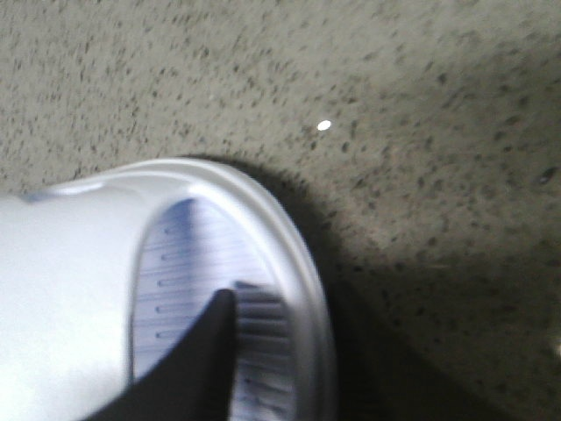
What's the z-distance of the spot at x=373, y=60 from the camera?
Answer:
About 13.3cm from the camera.
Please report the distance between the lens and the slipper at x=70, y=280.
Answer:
About 11.1cm from the camera.
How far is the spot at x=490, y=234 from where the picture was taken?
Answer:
Around 11.3cm.
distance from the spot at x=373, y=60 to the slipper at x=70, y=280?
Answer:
Straight line: 10.6cm.
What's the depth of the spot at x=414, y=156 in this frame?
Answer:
12.4cm from the camera.
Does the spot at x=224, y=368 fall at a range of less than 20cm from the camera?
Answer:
yes
